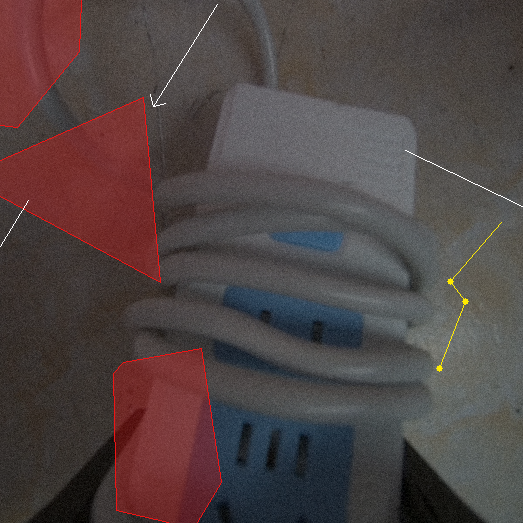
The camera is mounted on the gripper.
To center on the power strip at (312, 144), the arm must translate right.
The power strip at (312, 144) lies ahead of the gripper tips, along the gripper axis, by 2.0 cm.
